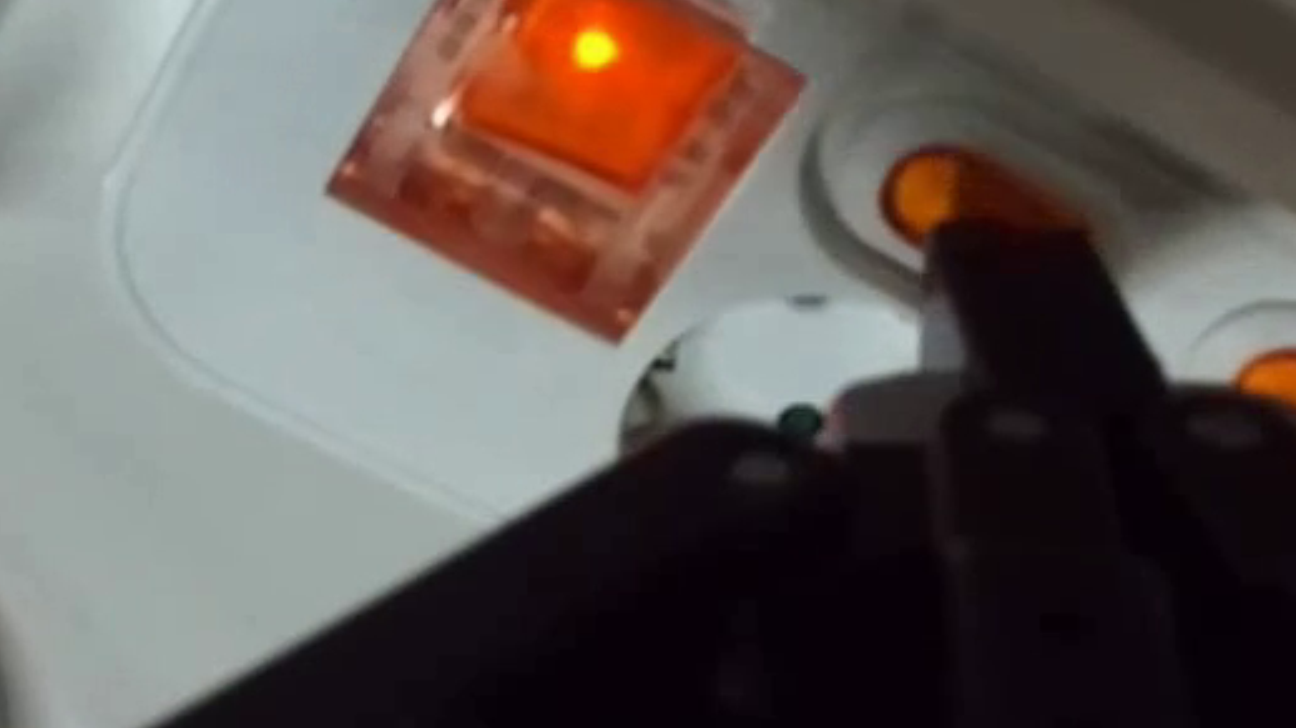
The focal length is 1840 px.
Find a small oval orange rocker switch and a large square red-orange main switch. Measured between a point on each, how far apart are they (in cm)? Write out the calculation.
Small oval orange rocker switch: at (953, 194), depth ≈ 17.5 cm
Large square red-orange main switch: at (594, 84), depth ≈ 17.0 cm
Gap in the image plane ≈ 3.5 cm
Depth gap = 17.5 - 17.0 = 0.5 cm
Total distance = √(gap in the image plane² + depth gap²) = √(3.5² + 0.5²) = 3.5 cm
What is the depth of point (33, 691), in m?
0.265
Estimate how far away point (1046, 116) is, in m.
0.170
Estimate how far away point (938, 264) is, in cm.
16.3
